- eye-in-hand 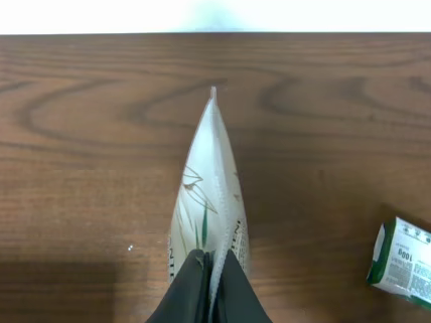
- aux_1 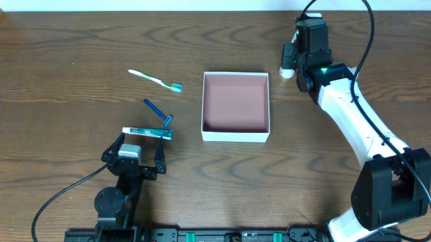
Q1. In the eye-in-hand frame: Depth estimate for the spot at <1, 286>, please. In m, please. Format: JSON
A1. {"estimate_m": 0.254}

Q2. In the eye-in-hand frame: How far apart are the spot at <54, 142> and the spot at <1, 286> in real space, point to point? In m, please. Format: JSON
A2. {"estimate_m": 0.128}

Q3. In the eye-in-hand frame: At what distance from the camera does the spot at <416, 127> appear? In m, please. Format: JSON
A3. {"estimate_m": 0.332}

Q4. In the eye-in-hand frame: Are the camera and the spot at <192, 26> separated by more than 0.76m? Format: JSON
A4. {"estimate": false}

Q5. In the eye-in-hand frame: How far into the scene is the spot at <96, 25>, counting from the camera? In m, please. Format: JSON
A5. {"estimate_m": 0.345}

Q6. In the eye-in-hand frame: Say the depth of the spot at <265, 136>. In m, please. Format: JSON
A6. {"estimate_m": 0.319}

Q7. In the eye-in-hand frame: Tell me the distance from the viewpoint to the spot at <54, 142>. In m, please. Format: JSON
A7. {"estimate_m": 0.304}

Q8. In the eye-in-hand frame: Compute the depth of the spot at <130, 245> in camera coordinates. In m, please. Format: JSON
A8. {"estimate_m": 0.272}

